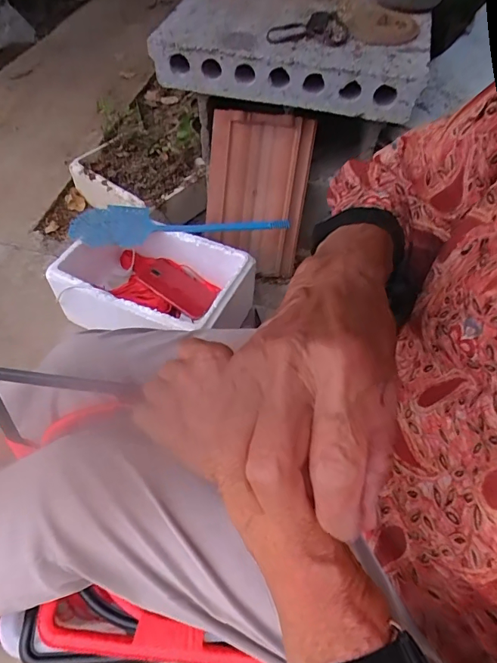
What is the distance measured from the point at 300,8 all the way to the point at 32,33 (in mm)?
1479

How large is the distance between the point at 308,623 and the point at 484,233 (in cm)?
24.6

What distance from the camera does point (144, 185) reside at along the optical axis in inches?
42.52

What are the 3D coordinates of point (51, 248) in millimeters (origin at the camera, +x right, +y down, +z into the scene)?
(-509, -215, 1114)

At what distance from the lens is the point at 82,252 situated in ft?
3.04

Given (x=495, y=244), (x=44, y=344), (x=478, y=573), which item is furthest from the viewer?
(x=44, y=344)

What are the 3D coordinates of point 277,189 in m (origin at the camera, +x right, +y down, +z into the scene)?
(0.062, -0.312, 0.955)

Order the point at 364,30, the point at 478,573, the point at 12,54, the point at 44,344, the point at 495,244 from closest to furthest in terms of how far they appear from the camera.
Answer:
the point at 478,573
the point at 495,244
the point at 364,30
the point at 44,344
the point at 12,54

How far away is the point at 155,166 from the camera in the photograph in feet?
3.65

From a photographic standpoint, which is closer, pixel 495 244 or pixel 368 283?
pixel 368 283

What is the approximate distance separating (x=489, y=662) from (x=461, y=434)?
0.14 meters

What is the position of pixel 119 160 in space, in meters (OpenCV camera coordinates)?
(-0.346, -0.459, 1.154)

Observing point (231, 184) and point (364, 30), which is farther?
point (231, 184)

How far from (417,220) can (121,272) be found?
787mm

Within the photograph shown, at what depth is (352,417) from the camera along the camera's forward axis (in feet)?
0.57

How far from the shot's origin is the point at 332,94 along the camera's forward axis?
766 mm

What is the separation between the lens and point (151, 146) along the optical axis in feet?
3.80

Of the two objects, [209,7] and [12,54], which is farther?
[12,54]

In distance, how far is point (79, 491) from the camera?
34.3cm

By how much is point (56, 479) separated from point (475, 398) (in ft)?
1.00

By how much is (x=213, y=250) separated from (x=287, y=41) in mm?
394

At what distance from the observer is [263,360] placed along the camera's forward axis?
0.20 meters

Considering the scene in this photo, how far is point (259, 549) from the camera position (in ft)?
0.79
